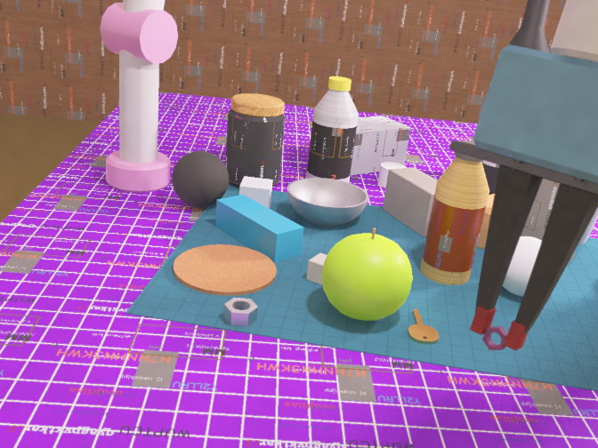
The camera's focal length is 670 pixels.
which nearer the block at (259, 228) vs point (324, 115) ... The block at (259, 228)
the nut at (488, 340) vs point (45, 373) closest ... The nut at (488, 340)
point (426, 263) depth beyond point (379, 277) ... 0.13 m
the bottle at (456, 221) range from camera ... 0.67 m
